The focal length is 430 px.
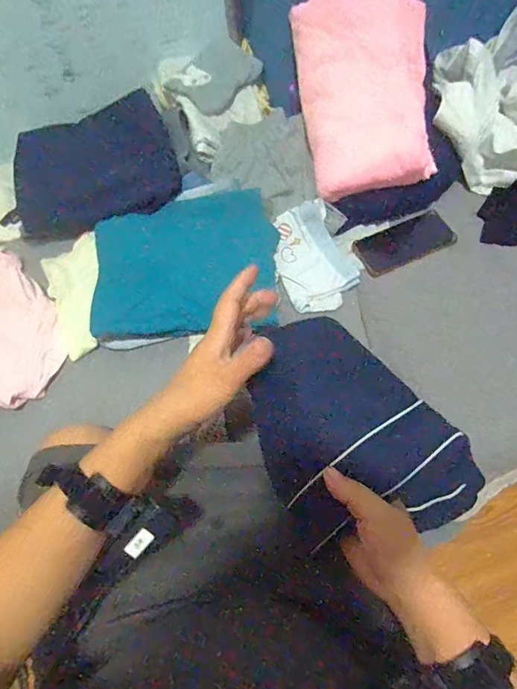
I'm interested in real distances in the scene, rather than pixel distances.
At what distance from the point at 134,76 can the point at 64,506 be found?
2.980 ft

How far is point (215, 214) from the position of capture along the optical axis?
0.695 m

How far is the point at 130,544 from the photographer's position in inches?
13.81

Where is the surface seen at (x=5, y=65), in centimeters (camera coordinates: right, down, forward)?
(-47.0, -51.6, 86.9)

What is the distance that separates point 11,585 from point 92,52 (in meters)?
0.947

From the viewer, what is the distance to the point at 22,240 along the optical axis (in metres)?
0.759

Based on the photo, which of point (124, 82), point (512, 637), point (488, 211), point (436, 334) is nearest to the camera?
point (436, 334)

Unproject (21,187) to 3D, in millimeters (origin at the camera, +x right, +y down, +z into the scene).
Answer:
(-399, -263, 772)

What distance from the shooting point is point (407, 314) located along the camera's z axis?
65.5 cm

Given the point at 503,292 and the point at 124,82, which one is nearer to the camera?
the point at 503,292

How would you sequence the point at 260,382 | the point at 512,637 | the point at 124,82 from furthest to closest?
the point at 124,82 > the point at 512,637 > the point at 260,382

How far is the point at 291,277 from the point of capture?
2.235ft

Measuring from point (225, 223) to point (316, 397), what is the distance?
1.290 feet

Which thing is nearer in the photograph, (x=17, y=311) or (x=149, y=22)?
(x=17, y=311)

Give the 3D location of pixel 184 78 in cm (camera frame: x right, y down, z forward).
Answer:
(-12.9, -46.6, 80.8)

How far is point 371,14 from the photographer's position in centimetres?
69.7

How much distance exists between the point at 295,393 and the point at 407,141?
0.477 meters

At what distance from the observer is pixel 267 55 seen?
871 mm

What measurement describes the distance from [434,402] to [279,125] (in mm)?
535

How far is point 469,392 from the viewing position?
0.597m

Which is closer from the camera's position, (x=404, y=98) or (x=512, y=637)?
(x=404, y=98)

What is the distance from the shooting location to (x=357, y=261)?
2.289 feet

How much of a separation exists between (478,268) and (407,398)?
15.21 inches
